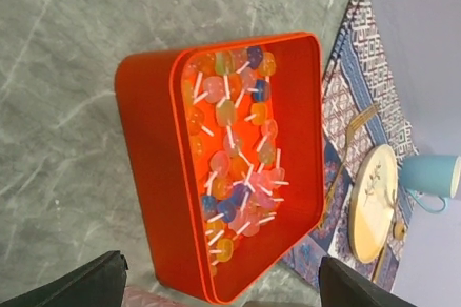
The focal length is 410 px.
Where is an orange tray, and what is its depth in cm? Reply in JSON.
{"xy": [149, 99], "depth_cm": 25.3}
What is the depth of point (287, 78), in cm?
39.2
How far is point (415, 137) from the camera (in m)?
0.863
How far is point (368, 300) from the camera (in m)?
0.100
